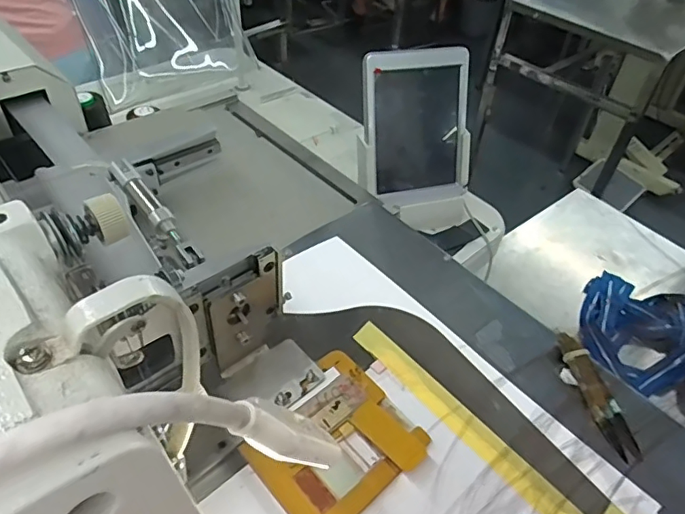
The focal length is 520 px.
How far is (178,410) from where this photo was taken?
15.1 centimetres

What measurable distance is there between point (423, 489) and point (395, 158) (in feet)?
1.47

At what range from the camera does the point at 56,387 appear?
0.478 ft

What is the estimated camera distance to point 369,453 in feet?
1.32

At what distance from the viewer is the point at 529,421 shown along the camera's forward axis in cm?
42.7

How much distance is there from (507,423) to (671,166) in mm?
2348

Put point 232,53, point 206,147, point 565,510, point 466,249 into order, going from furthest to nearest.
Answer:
point 232,53 > point 466,249 > point 206,147 > point 565,510

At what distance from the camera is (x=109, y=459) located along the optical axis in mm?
135

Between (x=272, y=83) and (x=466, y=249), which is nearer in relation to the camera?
(x=466, y=249)

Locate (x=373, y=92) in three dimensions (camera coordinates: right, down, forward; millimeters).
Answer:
(40, -212, 661)

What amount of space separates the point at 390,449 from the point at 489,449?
8.2 centimetres

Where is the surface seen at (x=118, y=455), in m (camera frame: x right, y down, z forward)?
(-0.056, 0.050, 0.138)

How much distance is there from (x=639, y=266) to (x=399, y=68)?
611 millimetres

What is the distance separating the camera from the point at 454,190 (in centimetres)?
75.7

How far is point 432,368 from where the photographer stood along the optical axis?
1.500 ft

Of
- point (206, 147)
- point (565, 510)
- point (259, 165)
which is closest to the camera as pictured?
point (565, 510)

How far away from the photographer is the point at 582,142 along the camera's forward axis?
2.21m

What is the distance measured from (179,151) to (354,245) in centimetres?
21.8

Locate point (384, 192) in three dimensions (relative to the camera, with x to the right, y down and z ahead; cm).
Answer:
(6.1, -9.2, 73.3)

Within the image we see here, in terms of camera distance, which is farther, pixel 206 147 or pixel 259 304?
pixel 206 147

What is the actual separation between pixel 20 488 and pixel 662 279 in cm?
103.4

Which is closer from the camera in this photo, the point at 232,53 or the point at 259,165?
the point at 259,165

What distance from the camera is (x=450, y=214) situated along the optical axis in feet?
2.50
